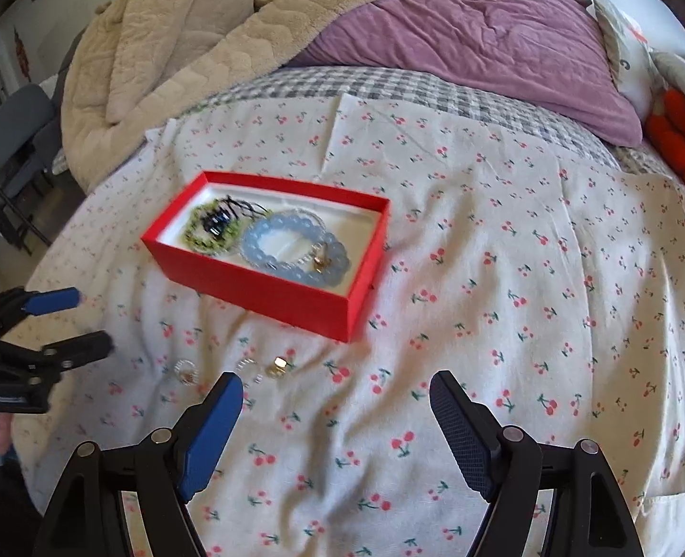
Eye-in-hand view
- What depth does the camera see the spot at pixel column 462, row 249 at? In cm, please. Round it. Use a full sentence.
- Seen from the camera, the spot at pixel column 462, row 249 lies at a depth of 23 centimetres.
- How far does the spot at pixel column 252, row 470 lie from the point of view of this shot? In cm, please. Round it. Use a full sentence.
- The camera sees the spot at pixel column 252, row 470 at a depth of 15 centimetres.
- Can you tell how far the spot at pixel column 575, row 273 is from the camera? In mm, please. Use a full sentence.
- The spot at pixel column 575, row 273 lies at roughly 207 millimetres from the camera.
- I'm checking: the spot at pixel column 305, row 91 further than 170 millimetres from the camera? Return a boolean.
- true
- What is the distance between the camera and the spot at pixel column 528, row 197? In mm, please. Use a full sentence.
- In camera coordinates, the spot at pixel column 528, row 197 has a depth of 255 millimetres.
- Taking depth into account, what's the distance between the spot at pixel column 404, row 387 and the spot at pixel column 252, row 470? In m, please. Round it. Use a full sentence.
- In the real scene, the spot at pixel column 404, row 387 and the spot at pixel column 252, row 470 are separated by 0.11 metres, point to point.
